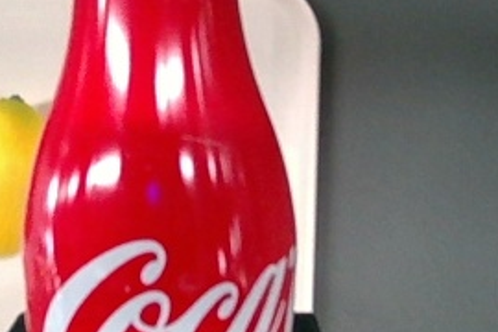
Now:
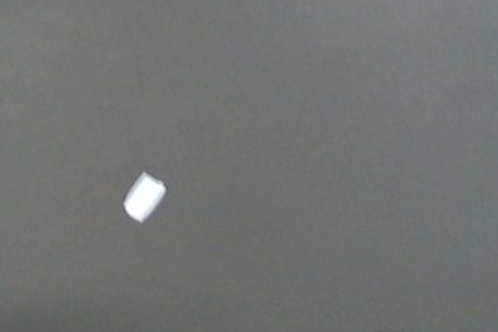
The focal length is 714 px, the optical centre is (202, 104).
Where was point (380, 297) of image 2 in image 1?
out of view
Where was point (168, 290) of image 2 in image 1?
out of view
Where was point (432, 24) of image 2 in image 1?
out of view
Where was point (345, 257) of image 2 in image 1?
out of view
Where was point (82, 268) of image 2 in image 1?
out of view
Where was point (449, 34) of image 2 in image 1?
out of view
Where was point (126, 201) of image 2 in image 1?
out of view
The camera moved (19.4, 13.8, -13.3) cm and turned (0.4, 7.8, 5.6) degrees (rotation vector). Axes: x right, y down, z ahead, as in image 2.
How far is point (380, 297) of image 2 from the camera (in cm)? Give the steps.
In image 1: out of view, so can't triangulate
Depth by eye ~ 49.2 cm
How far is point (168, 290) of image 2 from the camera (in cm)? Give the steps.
In image 1: out of view, so can't triangulate
Depth by eye ~ 49.7 cm
